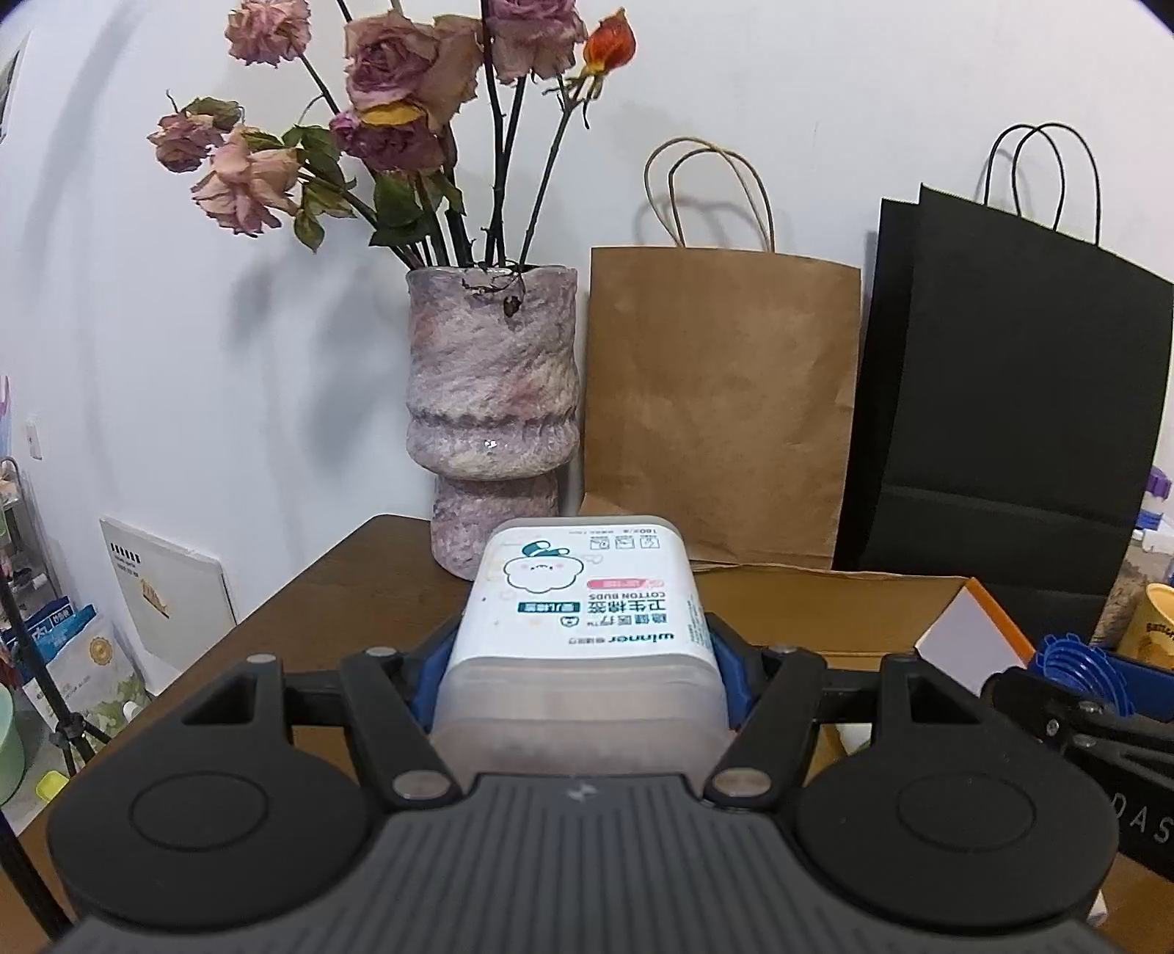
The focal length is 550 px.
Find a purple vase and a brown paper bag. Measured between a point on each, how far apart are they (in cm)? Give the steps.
Purple vase: at (495, 379), depth: about 35.3 cm
Brown paper bag: at (719, 356), depth: about 37.3 cm
Difference across the image: about 15.6 cm
Depth difference = 37.3 - 35.3 = 2.0 cm
Total distance = sqrt(difference across the image^2 + depth difference^2) = sqrt(15.6^2 + 2.0^2) = 15.7 cm
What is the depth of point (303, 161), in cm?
29.1
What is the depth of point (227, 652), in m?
0.314
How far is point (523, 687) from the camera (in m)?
0.104
